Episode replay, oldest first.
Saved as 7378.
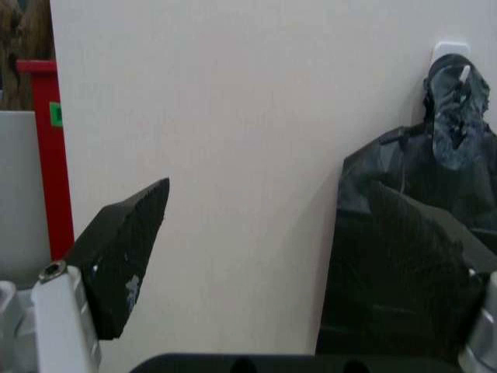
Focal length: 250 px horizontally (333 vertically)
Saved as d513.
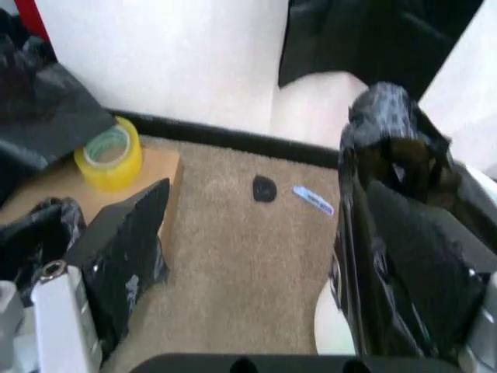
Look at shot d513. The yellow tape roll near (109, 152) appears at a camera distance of 521 mm.
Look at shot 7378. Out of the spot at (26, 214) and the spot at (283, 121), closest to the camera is the spot at (283, 121).
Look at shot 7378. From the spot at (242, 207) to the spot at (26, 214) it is 620 mm.
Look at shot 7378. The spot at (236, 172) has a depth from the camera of 437 mm.
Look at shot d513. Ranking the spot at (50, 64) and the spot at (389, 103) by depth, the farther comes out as the spot at (50, 64).
